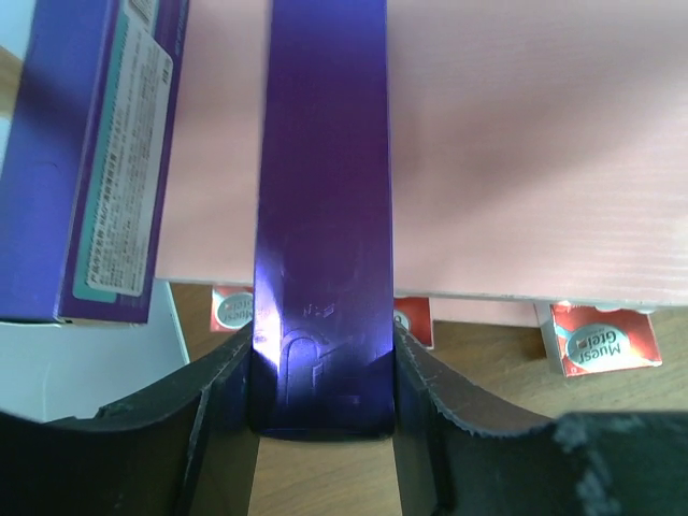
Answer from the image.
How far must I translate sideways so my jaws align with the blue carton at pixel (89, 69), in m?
Left by 0.097 m.
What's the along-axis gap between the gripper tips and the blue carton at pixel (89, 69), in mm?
90 mm.
